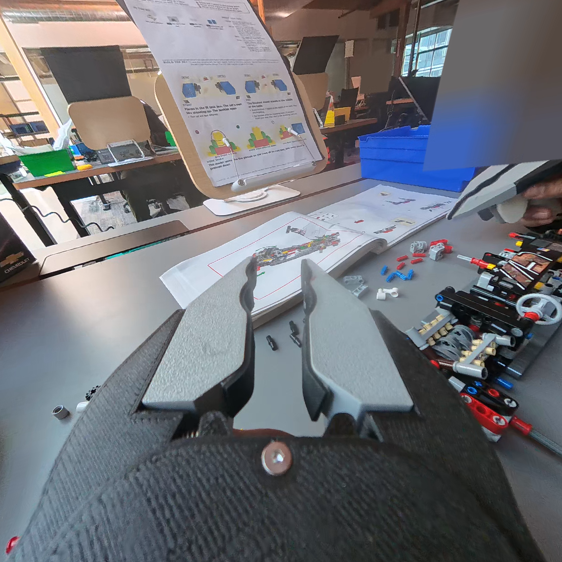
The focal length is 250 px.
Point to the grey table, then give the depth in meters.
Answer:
[78,340], 0.268 meters

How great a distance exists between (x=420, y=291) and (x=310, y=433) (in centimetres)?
19.5

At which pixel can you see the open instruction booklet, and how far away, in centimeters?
(291, 250), 36.3 centimeters

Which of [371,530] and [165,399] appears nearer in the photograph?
[371,530]

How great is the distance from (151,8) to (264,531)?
72.9cm

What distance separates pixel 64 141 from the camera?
1.343m

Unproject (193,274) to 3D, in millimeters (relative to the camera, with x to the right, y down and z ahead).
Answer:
(-121, -9, 347)

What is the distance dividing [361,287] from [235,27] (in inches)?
24.92

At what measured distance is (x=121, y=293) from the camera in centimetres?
33.9

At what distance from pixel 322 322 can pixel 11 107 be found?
292.29 inches

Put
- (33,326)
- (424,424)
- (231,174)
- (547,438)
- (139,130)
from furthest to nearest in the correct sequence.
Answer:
(139,130) → (231,174) → (33,326) → (547,438) → (424,424)

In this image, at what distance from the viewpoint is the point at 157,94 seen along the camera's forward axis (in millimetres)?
435

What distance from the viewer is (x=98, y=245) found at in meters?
0.495

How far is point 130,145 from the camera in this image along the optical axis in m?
1.427

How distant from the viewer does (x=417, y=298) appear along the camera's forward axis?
26.6 cm

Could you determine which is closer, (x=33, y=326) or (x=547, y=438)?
(x=547, y=438)

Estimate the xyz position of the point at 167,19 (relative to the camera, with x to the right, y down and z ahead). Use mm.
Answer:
(-213, -490, 472)

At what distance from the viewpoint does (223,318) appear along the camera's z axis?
0.294 ft

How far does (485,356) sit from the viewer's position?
0.167 meters
